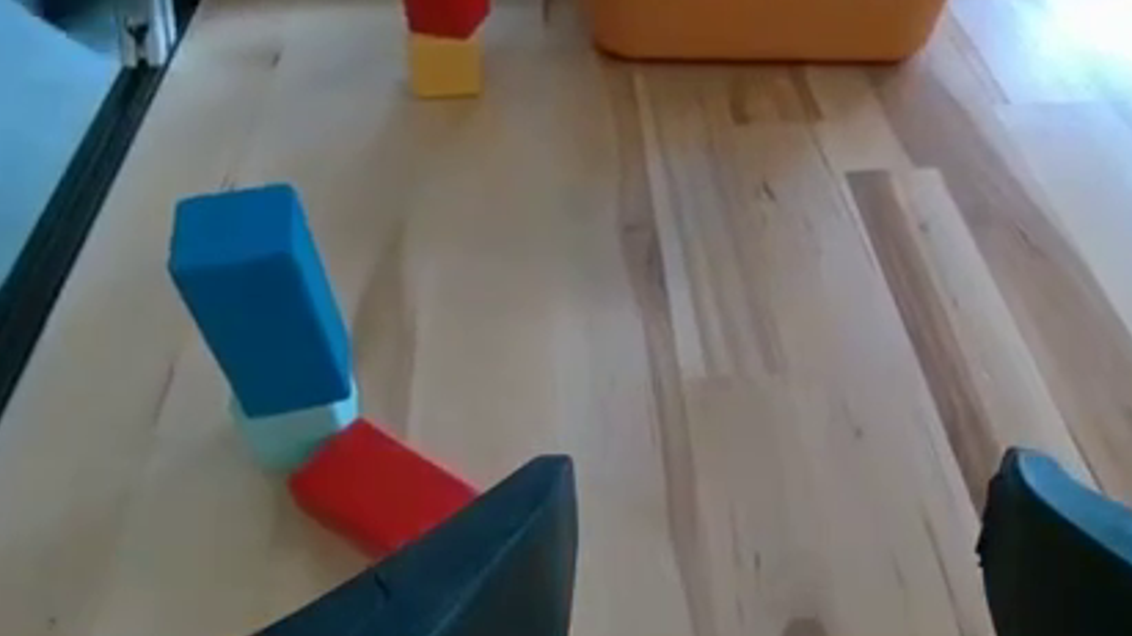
Operator: Let me know whether the blue block at 246,262 exceeds 0.02 m in width. (Y/N)
Robot: Y.
